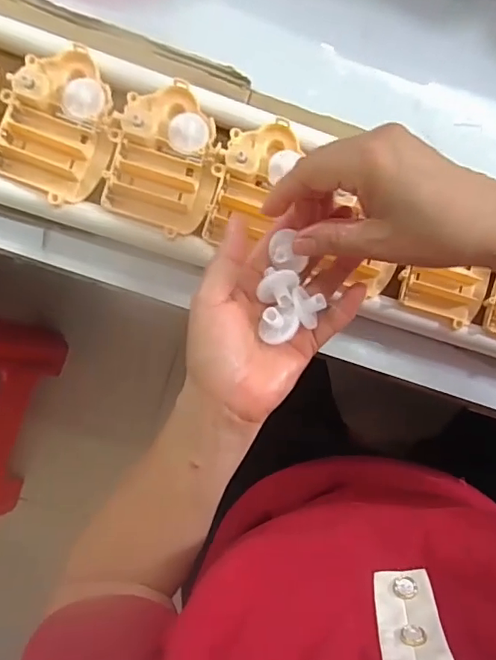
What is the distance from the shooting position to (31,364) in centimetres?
109.2

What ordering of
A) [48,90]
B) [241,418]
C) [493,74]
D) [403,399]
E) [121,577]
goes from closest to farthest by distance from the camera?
[241,418] → [121,577] → [48,90] → [493,74] → [403,399]

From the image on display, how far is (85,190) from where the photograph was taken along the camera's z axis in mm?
401

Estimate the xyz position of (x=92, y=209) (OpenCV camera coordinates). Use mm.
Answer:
(-103, -78, 399)

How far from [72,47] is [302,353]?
0.26 metres

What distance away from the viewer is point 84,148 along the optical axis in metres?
0.40

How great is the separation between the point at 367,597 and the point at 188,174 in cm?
30.9

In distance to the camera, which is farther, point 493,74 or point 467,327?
point 493,74

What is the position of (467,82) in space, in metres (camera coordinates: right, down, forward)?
(0.185, -0.200, 0.443)

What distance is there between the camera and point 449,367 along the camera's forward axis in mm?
408

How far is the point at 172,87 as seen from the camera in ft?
1.33

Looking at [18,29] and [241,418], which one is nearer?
[241,418]

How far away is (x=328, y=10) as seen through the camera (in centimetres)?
45.1

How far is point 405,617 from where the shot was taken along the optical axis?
0.822 ft

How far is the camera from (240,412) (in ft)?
1.04

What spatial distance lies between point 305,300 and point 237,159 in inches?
4.76

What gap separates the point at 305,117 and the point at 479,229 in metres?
0.22

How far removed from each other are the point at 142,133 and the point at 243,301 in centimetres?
14.5

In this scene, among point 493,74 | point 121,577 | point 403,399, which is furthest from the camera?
point 403,399

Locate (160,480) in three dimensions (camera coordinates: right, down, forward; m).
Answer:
(-0.056, 0.103, 0.346)

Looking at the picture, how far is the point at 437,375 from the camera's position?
0.41 metres

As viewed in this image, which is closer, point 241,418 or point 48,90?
point 241,418

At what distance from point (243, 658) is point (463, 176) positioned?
0.26 metres
